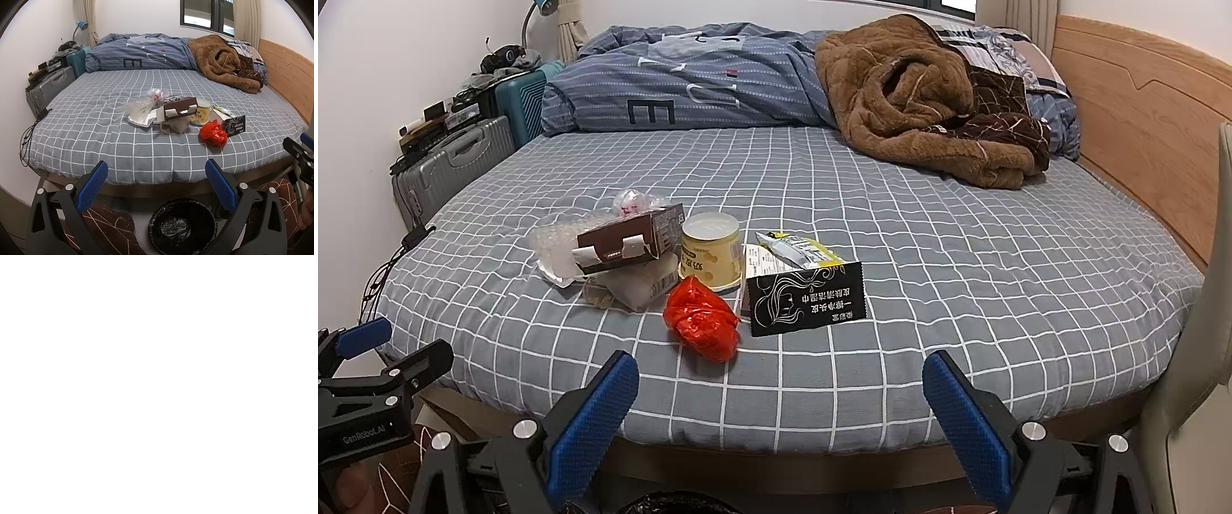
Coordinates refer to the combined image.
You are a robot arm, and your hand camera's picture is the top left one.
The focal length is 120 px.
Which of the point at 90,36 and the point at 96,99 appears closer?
the point at 96,99

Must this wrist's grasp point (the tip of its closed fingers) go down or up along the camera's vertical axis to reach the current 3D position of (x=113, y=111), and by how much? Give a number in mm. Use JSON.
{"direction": "up", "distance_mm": 91}

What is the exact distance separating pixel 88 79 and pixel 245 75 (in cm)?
116.0

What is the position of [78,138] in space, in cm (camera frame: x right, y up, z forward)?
(-19.9, -2.5, 26.7)

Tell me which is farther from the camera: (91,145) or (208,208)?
(208,208)

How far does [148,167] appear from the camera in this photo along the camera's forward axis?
0.246 metres

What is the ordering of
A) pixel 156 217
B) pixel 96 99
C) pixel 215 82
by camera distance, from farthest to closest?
pixel 215 82
pixel 96 99
pixel 156 217

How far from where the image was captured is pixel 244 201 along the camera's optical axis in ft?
0.153

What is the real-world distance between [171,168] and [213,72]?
0.817 meters

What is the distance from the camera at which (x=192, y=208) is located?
37.5 centimetres

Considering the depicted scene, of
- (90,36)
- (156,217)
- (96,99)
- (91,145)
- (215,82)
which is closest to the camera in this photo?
(91,145)

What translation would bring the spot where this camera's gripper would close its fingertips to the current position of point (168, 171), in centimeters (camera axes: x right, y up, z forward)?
(2.7, -5.4, 11.2)

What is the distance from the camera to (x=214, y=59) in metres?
0.740

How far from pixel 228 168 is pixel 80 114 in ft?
1.505

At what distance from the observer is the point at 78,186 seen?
6.8cm

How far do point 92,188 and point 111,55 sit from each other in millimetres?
1045

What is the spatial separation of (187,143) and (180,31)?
1372 mm

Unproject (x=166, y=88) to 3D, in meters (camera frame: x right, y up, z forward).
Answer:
(0.046, 0.183, 0.525)

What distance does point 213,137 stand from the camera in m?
0.242

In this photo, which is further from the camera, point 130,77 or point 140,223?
point 130,77

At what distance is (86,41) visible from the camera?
0.959 meters

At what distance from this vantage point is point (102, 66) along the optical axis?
882 mm

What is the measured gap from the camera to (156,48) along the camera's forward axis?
0.830 metres

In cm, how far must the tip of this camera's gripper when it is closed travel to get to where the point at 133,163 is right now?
13.2

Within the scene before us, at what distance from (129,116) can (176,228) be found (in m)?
0.558

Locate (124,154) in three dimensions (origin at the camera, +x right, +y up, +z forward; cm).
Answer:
(-6.9, -5.6, 25.2)

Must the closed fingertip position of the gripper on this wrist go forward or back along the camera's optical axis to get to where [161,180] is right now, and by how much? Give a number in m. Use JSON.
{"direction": "forward", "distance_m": 0.118}
